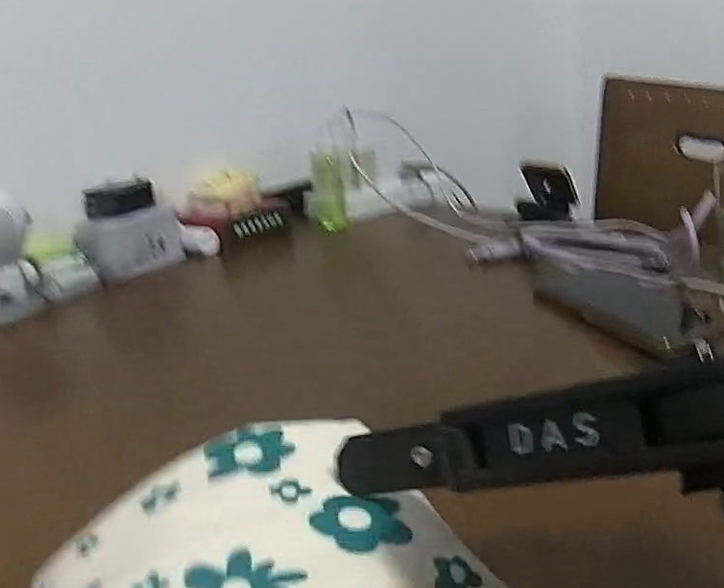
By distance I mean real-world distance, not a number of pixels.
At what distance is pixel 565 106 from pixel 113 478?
1.390m

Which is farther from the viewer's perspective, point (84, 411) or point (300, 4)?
point (300, 4)

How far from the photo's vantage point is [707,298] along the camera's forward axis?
515 millimetres

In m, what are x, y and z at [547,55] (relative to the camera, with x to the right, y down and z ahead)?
(0.392, -0.521, 1.436)

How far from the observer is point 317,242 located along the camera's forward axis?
78.8 cm

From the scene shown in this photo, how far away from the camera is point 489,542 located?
0.891 ft

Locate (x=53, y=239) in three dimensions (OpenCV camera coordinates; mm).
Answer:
(-346, -73, 759)

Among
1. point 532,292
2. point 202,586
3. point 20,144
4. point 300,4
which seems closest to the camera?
point 202,586

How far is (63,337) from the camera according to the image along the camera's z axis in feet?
1.901

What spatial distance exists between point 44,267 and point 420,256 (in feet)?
1.266

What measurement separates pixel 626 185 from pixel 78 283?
0.903m

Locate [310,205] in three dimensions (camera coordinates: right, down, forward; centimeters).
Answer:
(-6.4, -11.5, 91.2)

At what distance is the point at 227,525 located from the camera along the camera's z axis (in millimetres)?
168

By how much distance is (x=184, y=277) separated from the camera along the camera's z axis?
707mm

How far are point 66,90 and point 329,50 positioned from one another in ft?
1.343

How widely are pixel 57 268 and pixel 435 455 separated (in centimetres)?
63.9

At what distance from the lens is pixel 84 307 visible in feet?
2.149

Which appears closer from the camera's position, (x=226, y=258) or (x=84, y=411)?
(x=84, y=411)

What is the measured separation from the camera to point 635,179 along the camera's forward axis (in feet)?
3.832

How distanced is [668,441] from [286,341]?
0.390 m

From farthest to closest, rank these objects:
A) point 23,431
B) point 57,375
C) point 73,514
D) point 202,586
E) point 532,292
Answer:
point 532,292
point 57,375
point 23,431
point 73,514
point 202,586

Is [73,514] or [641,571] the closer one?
[641,571]

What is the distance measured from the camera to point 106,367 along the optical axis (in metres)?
0.498
